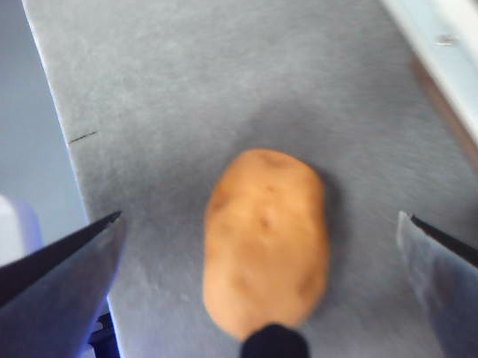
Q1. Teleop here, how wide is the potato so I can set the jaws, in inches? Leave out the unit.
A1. 2.3

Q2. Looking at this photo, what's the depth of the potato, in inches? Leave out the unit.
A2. 7.0

